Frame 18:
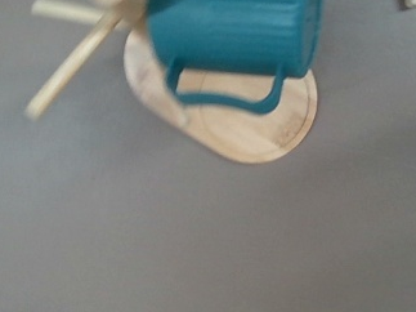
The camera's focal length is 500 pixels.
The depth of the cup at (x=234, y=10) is 29.9 centimeters.
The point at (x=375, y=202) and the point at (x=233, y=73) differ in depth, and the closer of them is the point at (x=233, y=73).
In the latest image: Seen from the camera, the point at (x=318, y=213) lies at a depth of 56.7 centimeters.
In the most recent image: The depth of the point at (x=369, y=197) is 56.5 centimeters.
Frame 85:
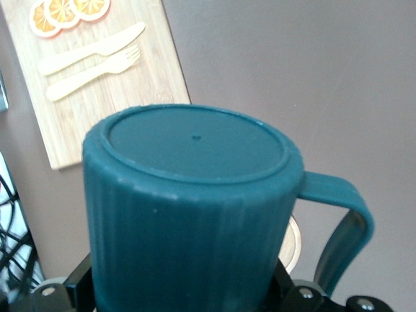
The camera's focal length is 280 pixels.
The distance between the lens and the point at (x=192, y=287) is 8.8 centimeters.
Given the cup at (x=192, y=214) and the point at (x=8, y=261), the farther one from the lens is the point at (x=8, y=261).
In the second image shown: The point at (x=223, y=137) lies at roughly 10.1 centimeters from the camera.
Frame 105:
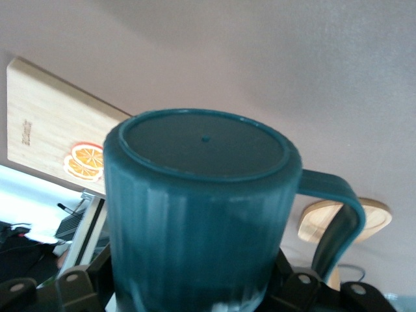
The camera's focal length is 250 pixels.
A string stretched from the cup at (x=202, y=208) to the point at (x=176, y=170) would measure 1.4 centimeters.
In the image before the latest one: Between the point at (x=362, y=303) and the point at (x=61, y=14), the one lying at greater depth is the point at (x=61, y=14).
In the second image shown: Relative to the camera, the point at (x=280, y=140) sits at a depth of 10.3 centimeters.
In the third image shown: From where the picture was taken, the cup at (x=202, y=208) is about 7.4 centimeters away.
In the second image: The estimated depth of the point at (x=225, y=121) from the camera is 11.2 centimeters.
